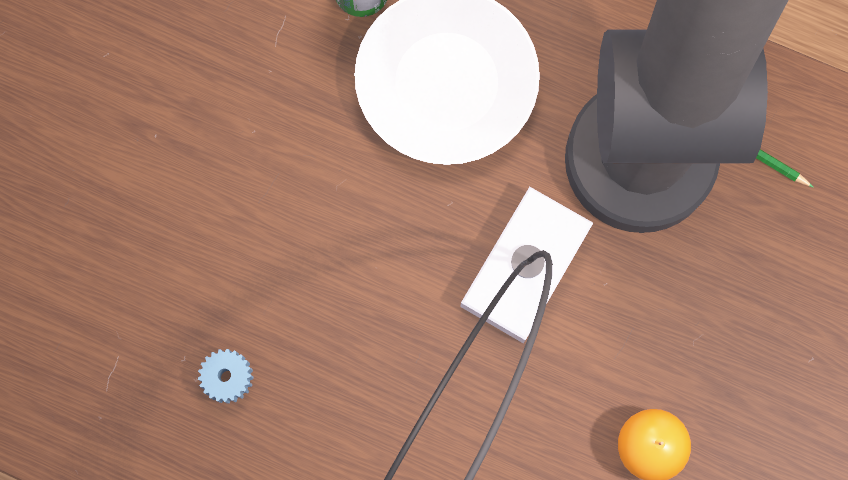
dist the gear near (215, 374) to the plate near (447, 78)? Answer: About 0.35m
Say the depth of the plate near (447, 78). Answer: About 1.26m
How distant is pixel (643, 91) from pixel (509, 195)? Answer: About 0.26m
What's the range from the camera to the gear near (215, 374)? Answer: About 1.19m
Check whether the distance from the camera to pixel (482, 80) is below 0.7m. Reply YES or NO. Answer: NO
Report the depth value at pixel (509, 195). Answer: About 1.24m
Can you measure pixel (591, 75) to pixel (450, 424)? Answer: About 0.36m
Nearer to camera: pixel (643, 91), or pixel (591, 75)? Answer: Pixel (643, 91)
